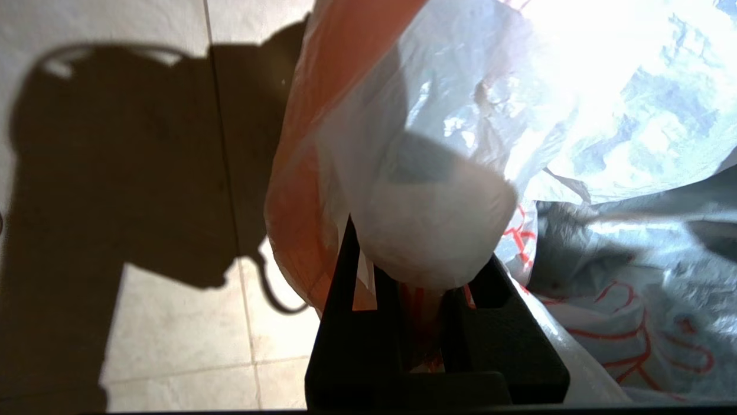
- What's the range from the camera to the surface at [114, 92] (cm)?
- Approximately 33.7 centimetres.
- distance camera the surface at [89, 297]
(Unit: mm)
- Approximately 377 millimetres.
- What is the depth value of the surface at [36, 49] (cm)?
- Approximately 31.9 centimetres.
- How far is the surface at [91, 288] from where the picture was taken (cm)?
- Approximately 37.5 centimetres.
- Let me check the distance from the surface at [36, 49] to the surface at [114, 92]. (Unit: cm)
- Approximately 6.1 centimetres.
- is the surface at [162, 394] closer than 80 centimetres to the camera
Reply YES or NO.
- YES.
